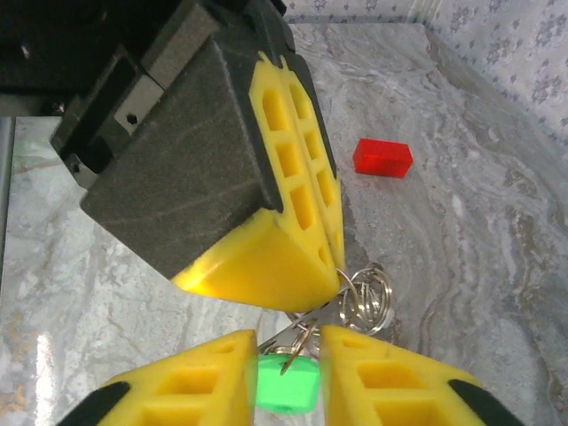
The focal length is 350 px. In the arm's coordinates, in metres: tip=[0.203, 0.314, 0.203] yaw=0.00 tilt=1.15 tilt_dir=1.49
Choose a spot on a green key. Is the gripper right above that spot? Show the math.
Green key: pixel (290, 392)
Where the gripper would land: (278, 367)
Error right in the image ≈ 0.005 m
Error up in the image ≈ -0.005 m
Image right, in the arm's axes = (cos(yaw), sin(yaw)) = (cos(0.00), sin(0.00)) = (1.000, 0.000)
Image up, in the arm's axes = (-sin(yaw), cos(yaw)) = (0.000, 1.000)
Move = error right · image right + error up · image up = 0.005 · (1.000, 0.000) + (-0.005) · (0.000, 1.000) = (0.005, -0.005) m
Target = tip + move = (0.203, 0.314) + (0.005, -0.005) = (0.208, 0.309) m
Distance to move = √(0.005² + (-0.005)²) = 0.007 m
Lined up (within 0.02 m)? 0.007 < 0.02, so yes
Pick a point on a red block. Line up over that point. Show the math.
Red block: pixel (375, 157)
Where the gripper would land: (278, 367)
Error right in the image ≈ 0.127 m
Error up in the image ≈ 0.264 m
Image right, in the arm's axes = (cos(yaw), sin(yaw)) = (cos(0.00), sin(0.00)) = (1.000, 0.000)
Image up, in the arm's axes = (-sin(yaw), cos(yaw)) = (0.000, 1.000)
Move = error right · image right + error up · image up = 0.127 · (1.000, 0.000) + 0.264 · (0.000, 1.000) = (0.127, 0.264) m
Target = tip + move = (0.203, 0.314) + (0.127, 0.264) = (0.330, 0.578) m
Distance to move = √(0.127² + 0.264²) = 0.293 m
Lined up to begin with (within 0.02 m)? 0.293 ≥ 0.02, so no
